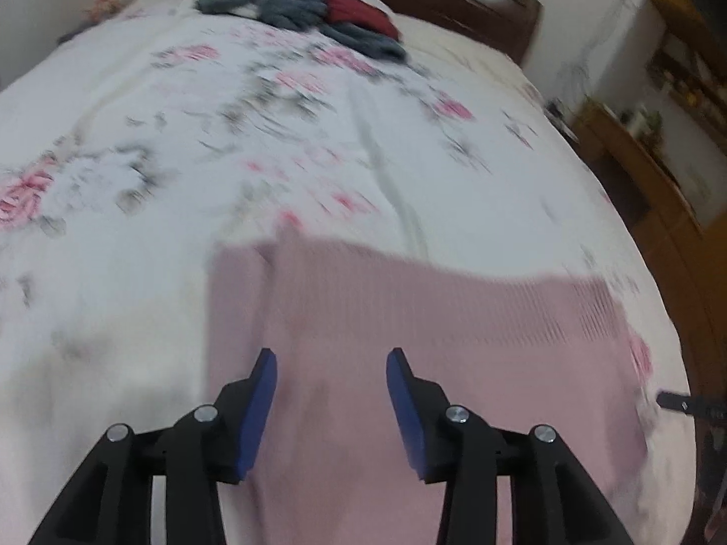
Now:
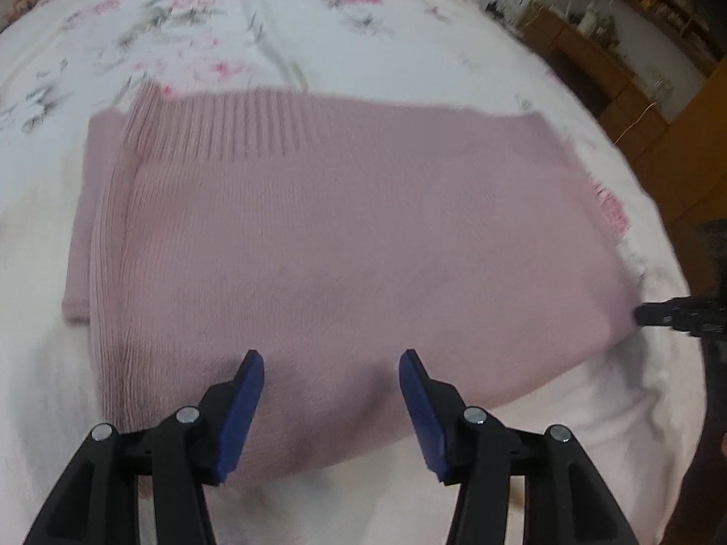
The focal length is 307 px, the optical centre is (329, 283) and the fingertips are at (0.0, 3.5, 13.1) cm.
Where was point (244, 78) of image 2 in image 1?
[369, 221]
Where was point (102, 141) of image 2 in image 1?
[241, 289]
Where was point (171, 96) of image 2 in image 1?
[304, 232]
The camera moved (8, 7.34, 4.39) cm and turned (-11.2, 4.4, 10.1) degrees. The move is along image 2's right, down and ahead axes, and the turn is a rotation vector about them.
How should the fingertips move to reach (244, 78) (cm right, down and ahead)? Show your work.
Same point in image 1: (369, 221)
Lens distortion: too large to triangulate
Estimated depth ≈ 23.4 cm
Right of the camera ≈ -8.0 cm
Down from the camera ≈ -19.3 cm
Offset = (right, down, depth) - fingertips = (-8.0, -19.3, 23.4) - (0.0, 3.5, 13.1) = (-8.0, -22.8, 10.3) cm
Between the fingers? no
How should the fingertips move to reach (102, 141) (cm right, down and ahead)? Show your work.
Same point in image 1: (241, 289)
Lens distortion: too large to triangulate
Estimated depth ≈ 15.9 cm
Right of the camera ≈ -16.4 cm
Down from the camera ≈ -10.3 cm
Offset = (right, down, depth) - fingertips = (-16.4, -10.3, 15.9) - (0.0, 3.5, 13.1) = (-16.4, -13.8, 2.8) cm
Between the fingers? no
